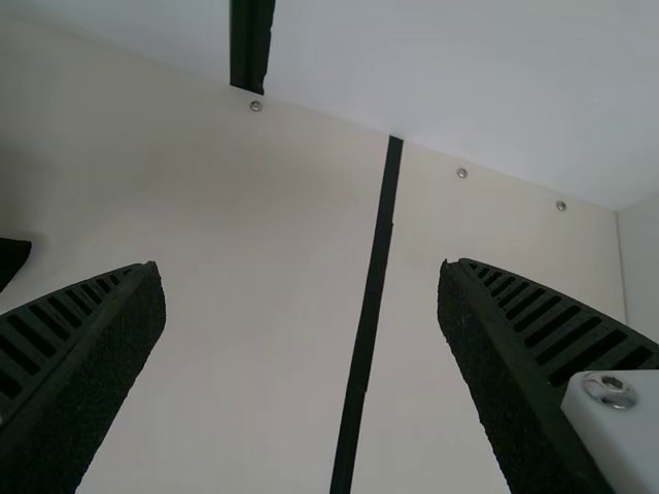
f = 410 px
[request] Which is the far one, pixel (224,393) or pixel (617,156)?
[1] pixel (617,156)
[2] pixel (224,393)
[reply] 1
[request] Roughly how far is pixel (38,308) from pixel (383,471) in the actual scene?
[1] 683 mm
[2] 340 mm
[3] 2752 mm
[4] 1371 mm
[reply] 2
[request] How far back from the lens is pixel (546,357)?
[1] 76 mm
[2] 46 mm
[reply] 1
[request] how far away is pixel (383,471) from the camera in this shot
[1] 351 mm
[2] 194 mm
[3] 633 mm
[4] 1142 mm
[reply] 1
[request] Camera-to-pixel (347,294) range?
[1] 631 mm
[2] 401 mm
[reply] 2
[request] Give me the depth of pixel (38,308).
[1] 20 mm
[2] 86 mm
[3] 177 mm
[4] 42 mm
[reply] 2
